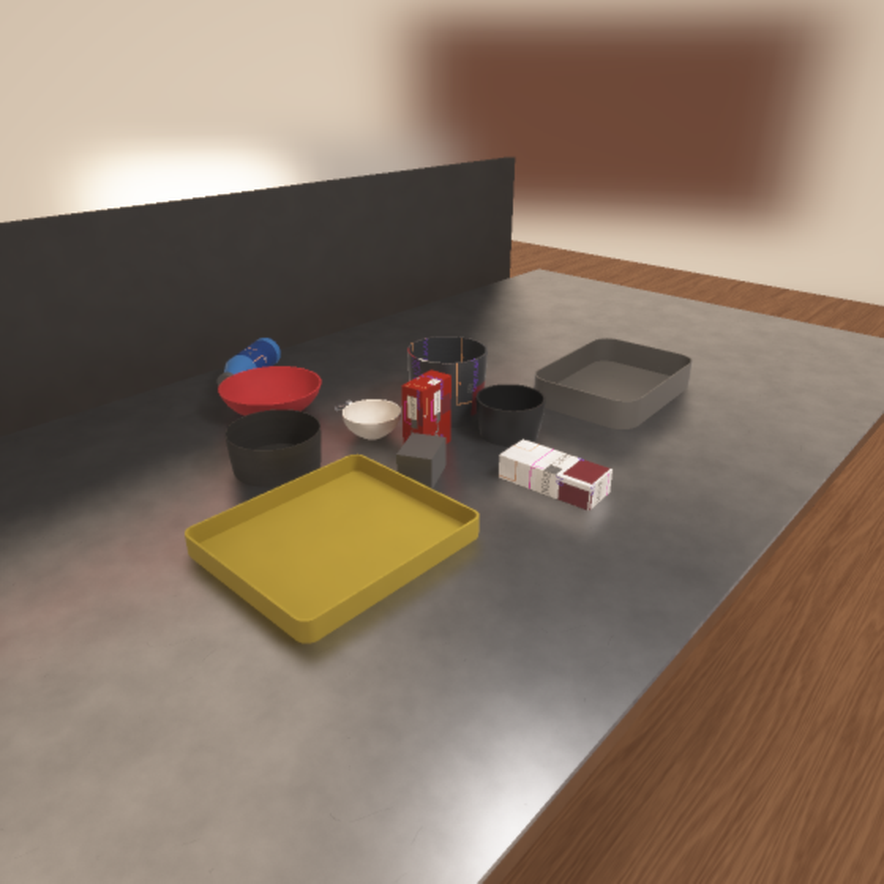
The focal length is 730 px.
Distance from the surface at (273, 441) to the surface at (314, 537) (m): 0.253
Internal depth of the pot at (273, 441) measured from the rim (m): 0.052
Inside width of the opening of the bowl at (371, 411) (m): 0.083
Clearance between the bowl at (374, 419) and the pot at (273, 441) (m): 0.050
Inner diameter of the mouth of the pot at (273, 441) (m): 0.123
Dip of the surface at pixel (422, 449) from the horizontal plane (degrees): 1
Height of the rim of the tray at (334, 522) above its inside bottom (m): 0.024
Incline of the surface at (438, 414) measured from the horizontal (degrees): 90
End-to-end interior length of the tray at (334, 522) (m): 0.254
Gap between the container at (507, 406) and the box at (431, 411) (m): 0.041
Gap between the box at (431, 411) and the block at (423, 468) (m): 0.009
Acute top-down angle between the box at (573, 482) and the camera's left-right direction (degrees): 38
